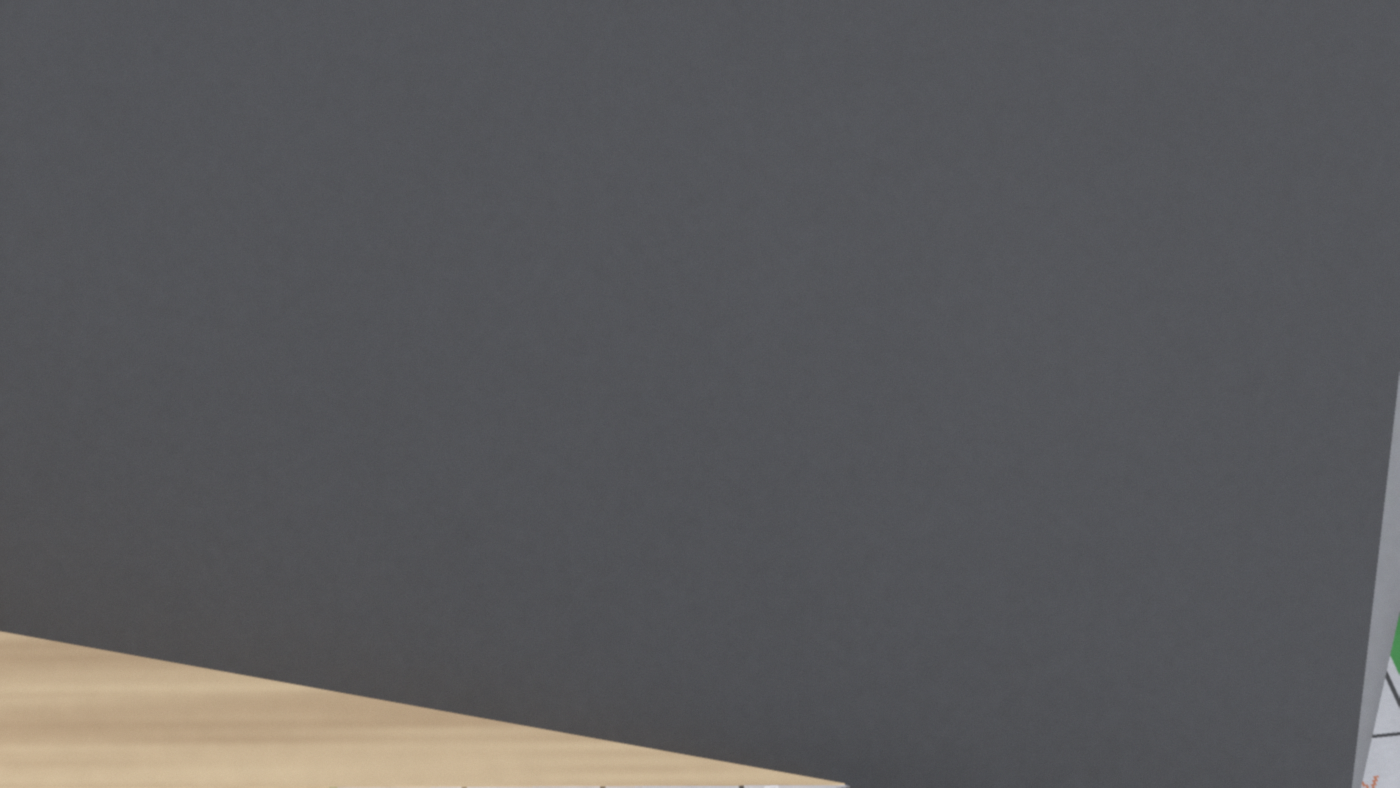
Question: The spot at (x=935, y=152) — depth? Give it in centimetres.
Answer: 43.4

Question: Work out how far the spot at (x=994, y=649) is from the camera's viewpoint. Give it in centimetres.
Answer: 47.4

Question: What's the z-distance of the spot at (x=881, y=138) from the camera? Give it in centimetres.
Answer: 43.5

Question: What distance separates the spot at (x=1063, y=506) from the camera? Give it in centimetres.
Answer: 45.8

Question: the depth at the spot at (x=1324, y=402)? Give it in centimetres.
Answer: 43.8

